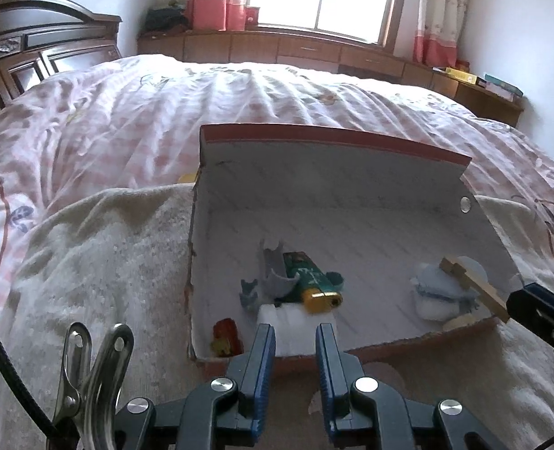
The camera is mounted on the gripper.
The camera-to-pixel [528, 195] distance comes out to 40.5 cm.
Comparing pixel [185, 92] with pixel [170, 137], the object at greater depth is pixel [185, 92].
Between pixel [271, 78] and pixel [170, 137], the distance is 30.0 cm.
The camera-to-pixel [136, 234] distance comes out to 24.5 cm.
